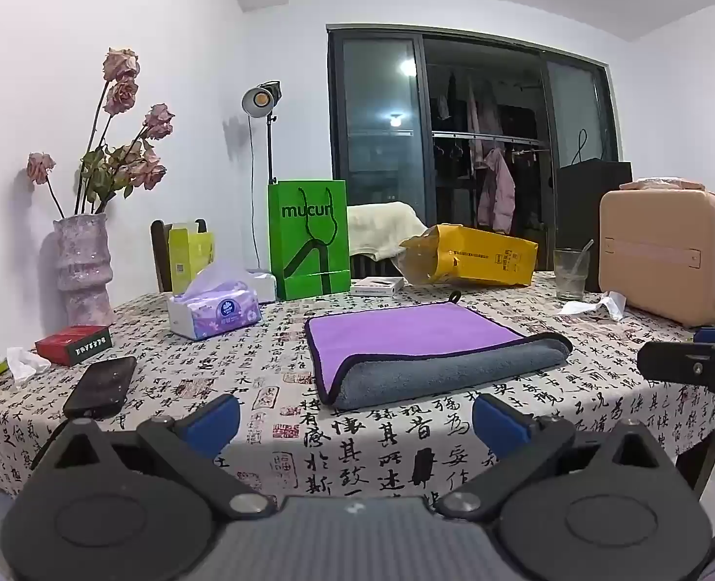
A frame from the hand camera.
Prompt: what is distance of the spot at pixel (x=497, y=114) to the camera
Response: 3.22 metres

Prompt: what is distance of the spot at pixel (x=615, y=218) to the camera
Response: 0.60 metres

Prompt: what is distance of the spot at pixel (x=136, y=192) to the camera
Response: 0.98 metres

Prompt: what is distance of the spot at pixel (x=451, y=105) to the camera
Response: 3.22 metres

